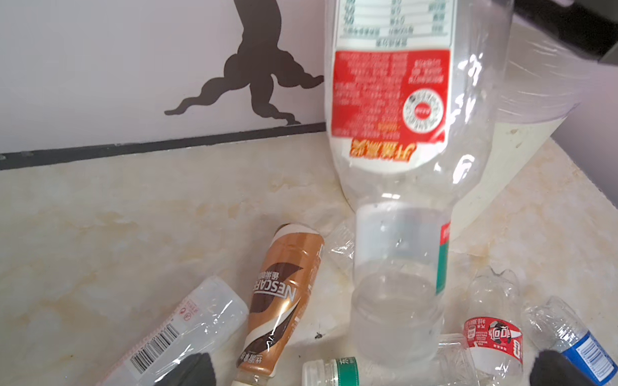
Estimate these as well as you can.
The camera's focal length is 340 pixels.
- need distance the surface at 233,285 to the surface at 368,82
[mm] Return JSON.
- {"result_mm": 330}
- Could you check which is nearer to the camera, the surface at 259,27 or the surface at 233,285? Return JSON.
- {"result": "surface at 233,285"}
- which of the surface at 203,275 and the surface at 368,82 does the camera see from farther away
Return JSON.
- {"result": "surface at 203,275"}
